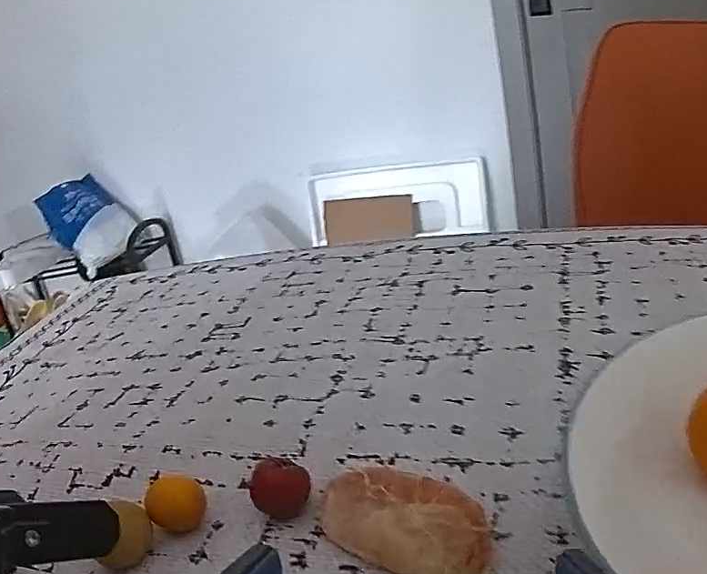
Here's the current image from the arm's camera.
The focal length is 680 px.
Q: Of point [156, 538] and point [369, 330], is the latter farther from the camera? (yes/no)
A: Yes.
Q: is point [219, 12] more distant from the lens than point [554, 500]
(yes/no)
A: Yes.
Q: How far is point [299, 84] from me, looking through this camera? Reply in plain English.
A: Somewhere near 178.3 centimetres.
